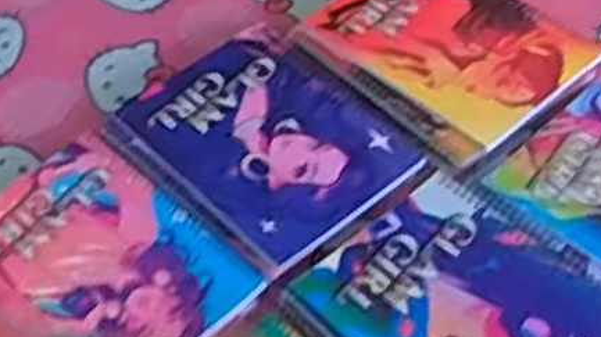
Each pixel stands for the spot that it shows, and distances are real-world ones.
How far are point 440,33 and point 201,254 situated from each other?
0.295 m

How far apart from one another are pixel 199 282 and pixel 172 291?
1.9cm

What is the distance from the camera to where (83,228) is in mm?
745

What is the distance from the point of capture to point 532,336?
26.97 inches

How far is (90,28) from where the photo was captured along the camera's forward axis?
3.033 feet

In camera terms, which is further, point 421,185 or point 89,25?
point 89,25

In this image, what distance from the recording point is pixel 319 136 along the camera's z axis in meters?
0.798

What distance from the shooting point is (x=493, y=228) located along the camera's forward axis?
2.440 feet

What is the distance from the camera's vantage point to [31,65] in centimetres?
89.5

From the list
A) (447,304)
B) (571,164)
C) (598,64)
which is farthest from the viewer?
(598,64)

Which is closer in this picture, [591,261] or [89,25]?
[591,261]

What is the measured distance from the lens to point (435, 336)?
27.20 inches

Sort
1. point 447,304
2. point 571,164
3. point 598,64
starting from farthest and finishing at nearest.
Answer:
1. point 598,64
2. point 571,164
3. point 447,304

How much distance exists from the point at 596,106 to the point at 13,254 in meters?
0.458

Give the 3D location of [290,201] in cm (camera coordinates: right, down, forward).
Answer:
(-0.7, 2.4, 75.8)

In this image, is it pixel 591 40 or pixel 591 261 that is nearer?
pixel 591 261

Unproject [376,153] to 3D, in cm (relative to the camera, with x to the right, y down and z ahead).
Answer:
(5.7, -1.2, 79.3)

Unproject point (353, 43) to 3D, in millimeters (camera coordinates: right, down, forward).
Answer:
(44, -104, 876)

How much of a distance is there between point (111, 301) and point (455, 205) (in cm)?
25.3

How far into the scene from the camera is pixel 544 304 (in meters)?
0.701

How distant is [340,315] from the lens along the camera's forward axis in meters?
0.698

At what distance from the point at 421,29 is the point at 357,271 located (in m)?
0.255

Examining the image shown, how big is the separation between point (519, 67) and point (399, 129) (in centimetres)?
11.8
